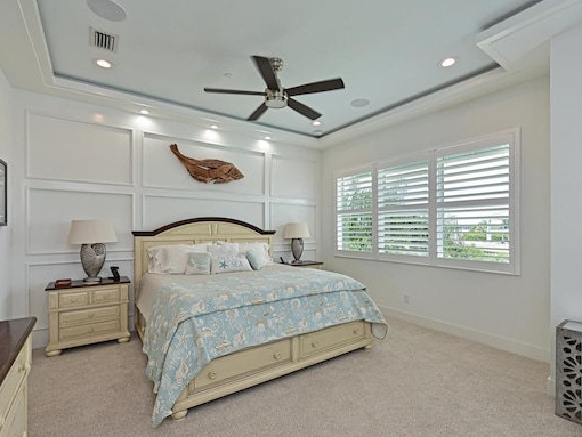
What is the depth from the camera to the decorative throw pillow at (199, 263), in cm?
390.0
